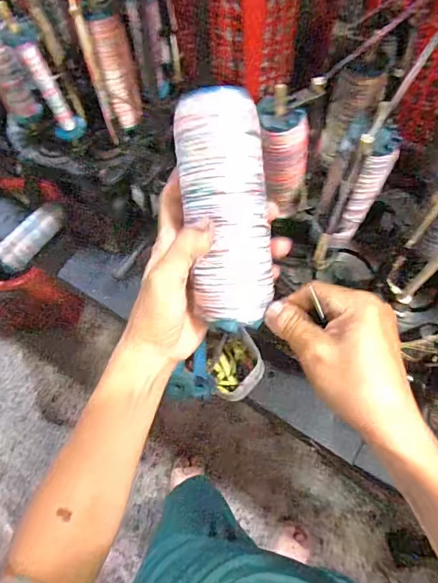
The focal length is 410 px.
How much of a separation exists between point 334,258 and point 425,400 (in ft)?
0.766

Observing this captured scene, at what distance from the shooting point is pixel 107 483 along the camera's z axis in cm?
30.4

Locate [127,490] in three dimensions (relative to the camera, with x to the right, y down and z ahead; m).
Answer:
(-0.071, 0.154, 0.316)

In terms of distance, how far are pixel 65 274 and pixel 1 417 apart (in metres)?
0.728

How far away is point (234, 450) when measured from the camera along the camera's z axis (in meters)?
1.167

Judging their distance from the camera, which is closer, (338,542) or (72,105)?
(72,105)

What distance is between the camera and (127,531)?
1078 millimetres

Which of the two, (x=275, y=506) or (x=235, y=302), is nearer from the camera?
(x=235, y=302)

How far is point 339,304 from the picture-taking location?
0.825 feet

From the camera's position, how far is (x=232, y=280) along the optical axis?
0.270m

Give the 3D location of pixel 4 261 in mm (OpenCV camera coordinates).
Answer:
(-375, -53, 715)

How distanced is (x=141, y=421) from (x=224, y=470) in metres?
0.939

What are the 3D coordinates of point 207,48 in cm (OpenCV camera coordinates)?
(-2.1, -43.8, 73.2)

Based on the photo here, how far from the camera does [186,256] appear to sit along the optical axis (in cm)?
24.6

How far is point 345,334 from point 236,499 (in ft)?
3.382

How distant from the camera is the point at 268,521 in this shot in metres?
1.102

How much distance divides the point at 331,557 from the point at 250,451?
0.324 meters

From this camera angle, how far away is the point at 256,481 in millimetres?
1138

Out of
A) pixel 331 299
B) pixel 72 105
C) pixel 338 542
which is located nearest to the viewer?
pixel 331 299

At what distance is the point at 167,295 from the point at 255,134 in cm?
12.2

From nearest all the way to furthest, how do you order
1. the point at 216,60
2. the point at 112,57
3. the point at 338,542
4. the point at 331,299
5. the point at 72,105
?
the point at 331,299 < the point at 112,57 < the point at 72,105 < the point at 216,60 < the point at 338,542

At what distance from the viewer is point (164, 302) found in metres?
0.259
